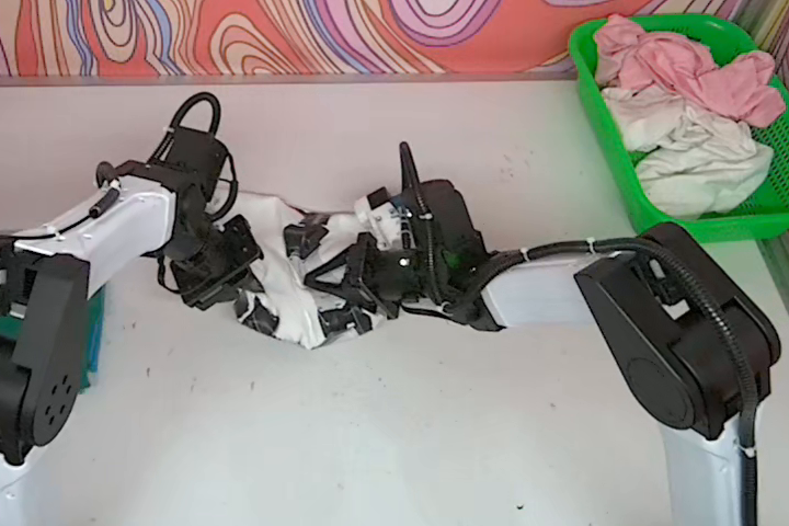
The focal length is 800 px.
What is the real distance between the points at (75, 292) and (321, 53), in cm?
79.2
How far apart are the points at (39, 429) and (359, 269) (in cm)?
42.8
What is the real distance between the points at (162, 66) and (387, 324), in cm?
56.8
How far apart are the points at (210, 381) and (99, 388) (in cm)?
12.9
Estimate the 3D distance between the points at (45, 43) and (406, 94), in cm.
56.4
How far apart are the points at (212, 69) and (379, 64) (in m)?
0.267
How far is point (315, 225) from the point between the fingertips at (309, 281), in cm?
8.0
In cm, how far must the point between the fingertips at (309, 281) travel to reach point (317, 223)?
8.4
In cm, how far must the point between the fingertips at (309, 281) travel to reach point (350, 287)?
9.8
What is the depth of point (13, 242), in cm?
56.2
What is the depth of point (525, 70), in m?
1.290
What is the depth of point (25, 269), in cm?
56.0
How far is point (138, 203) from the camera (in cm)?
67.6
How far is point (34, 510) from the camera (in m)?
0.594
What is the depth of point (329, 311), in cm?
91.8
